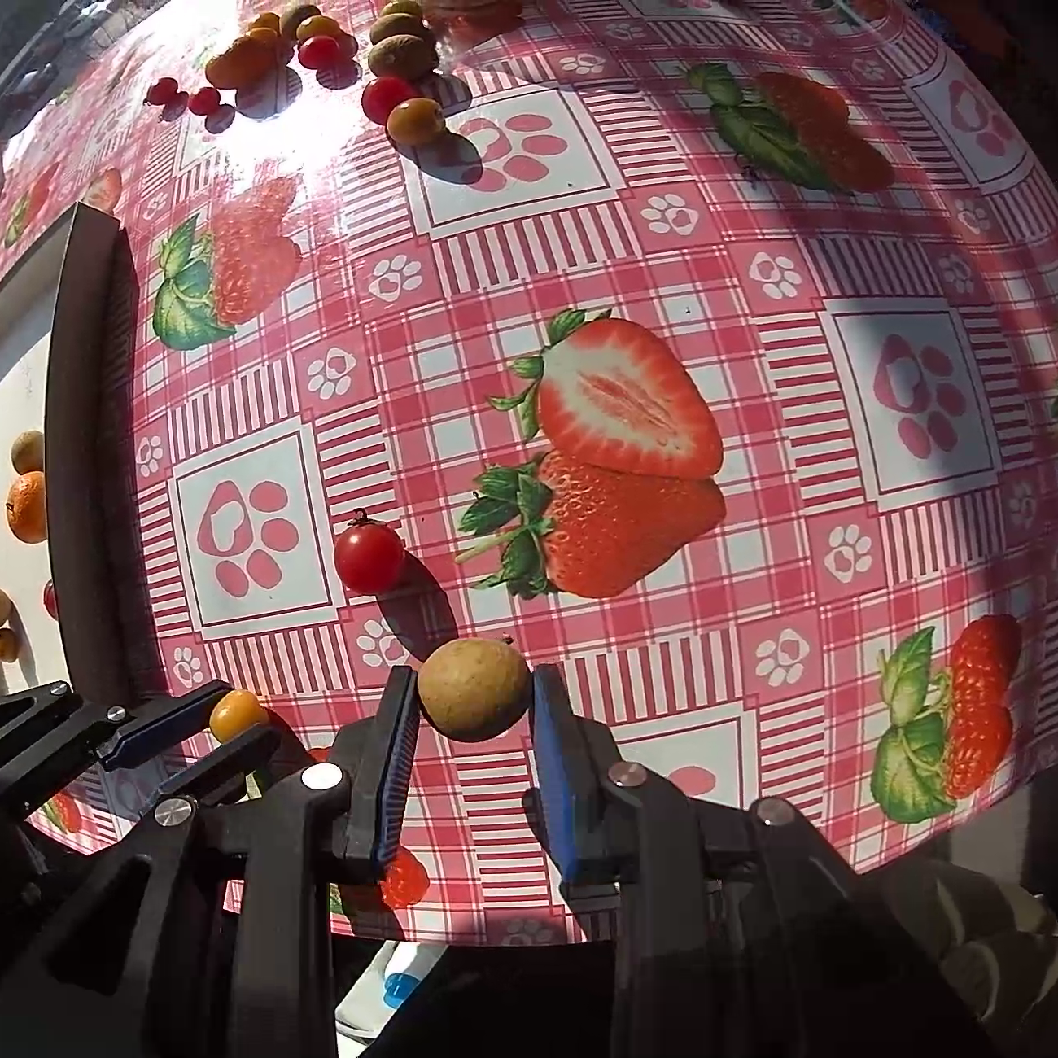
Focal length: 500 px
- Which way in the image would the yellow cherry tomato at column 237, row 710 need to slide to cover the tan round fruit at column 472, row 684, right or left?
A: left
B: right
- B
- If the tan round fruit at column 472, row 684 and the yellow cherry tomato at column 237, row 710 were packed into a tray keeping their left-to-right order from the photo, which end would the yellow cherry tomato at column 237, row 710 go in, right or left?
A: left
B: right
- A
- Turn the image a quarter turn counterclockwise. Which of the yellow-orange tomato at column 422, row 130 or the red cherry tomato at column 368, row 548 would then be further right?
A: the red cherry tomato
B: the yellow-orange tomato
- A
